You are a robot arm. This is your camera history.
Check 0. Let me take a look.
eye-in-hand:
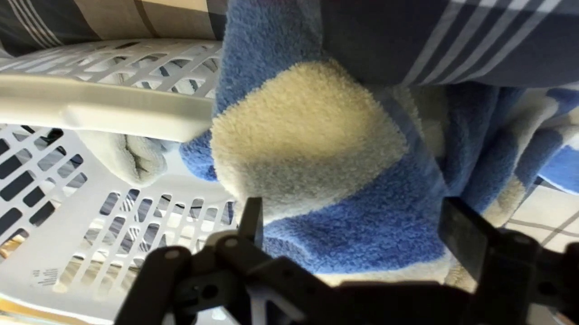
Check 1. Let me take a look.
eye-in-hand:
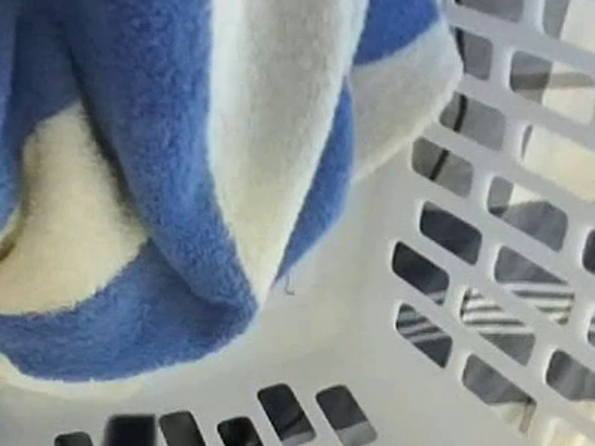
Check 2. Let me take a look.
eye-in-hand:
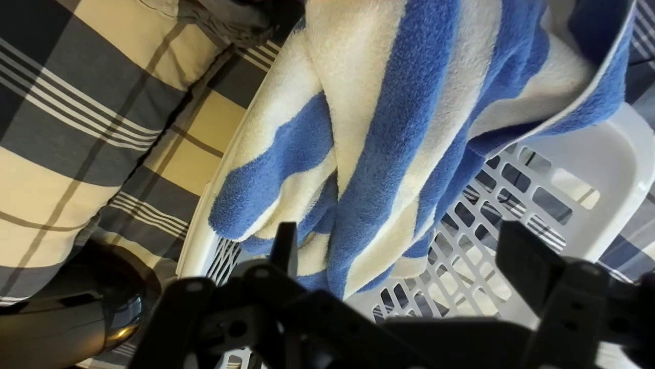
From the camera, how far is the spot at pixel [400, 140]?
12.4 in.
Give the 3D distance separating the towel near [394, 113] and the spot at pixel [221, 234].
7.3 in.
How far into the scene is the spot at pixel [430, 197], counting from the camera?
16.4 in.
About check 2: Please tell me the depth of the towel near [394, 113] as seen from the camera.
12.0 in.
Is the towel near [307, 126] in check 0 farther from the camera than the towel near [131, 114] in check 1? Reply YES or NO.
NO.
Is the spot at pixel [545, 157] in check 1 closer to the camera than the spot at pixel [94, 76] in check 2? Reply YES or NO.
NO.
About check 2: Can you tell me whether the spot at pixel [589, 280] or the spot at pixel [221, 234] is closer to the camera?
The spot at pixel [589, 280].
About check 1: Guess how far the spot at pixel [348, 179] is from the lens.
16.7 in.
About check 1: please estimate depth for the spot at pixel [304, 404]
25.0 in.
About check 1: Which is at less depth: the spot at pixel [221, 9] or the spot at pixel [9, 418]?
The spot at pixel [221, 9].
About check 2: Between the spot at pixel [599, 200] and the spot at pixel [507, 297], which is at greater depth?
The spot at pixel [507, 297].
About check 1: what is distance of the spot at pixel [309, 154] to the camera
15.3 in.
